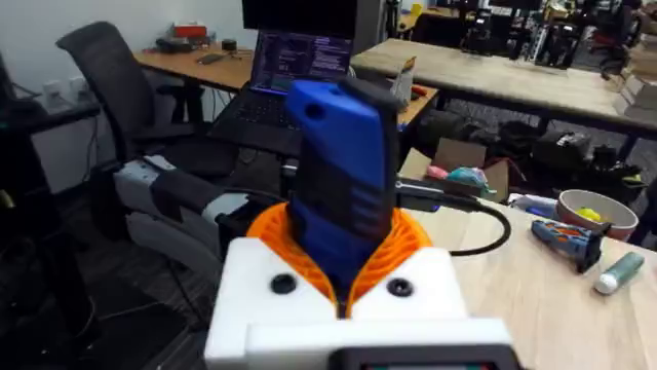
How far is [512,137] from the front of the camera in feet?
8.532

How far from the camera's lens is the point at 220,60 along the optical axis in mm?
2038

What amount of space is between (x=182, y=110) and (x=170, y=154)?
1.931ft

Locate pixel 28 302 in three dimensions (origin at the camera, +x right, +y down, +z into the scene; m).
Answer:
(-1.201, 0.487, 1.480)

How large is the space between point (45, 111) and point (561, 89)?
7.662 feet

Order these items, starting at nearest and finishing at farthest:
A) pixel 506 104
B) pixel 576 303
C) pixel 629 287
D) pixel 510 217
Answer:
pixel 576 303
pixel 629 287
pixel 510 217
pixel 506 104

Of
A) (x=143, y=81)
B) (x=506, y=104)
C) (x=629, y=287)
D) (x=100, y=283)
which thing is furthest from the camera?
(x=506, y=104)

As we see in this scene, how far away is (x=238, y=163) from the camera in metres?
2.533

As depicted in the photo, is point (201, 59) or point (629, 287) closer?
point (629, 287)

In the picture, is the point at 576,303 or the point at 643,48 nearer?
the point at 576,303

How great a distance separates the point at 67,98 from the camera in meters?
1.849

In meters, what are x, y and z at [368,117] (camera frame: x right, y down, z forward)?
(0.013, -0.023, 0.143)

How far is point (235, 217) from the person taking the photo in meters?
0.393

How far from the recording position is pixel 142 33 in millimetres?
2114

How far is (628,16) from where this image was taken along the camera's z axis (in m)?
4.479

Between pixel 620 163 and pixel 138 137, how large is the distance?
103.67 inches

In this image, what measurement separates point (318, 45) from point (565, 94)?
1573mm

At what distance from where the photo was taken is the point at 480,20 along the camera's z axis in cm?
290.8

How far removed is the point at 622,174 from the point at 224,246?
252.5 centimetres

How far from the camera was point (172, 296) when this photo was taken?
1.600m

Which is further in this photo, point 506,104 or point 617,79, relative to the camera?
point 617,79

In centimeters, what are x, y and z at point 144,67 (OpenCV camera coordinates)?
(-95.2, -56.5, 189.4)

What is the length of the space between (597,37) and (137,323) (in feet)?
18.815
